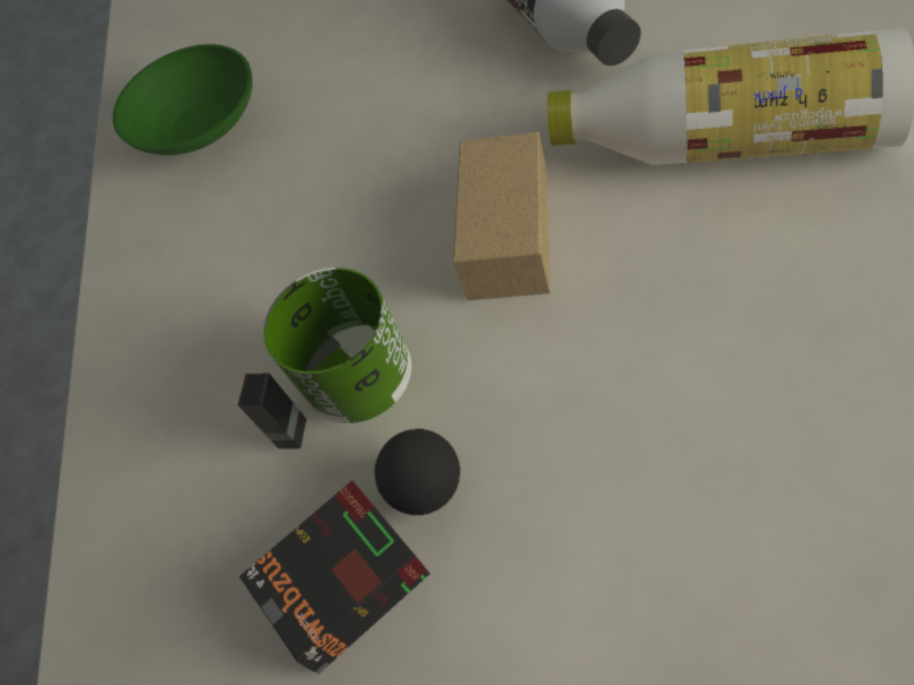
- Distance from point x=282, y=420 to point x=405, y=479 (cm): 7.9cm
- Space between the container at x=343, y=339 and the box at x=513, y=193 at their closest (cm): 4.1cm
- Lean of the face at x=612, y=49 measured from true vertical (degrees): 0°
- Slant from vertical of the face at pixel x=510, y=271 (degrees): 0°
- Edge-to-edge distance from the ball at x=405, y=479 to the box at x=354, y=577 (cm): 0.5cm
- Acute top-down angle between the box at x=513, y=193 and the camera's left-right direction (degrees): 88°
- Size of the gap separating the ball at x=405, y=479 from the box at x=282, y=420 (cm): 5.3cm
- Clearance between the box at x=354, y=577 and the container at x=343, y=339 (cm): 4.3cm
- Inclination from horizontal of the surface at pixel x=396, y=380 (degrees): 88°
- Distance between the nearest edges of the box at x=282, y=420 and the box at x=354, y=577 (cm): 4.9cm
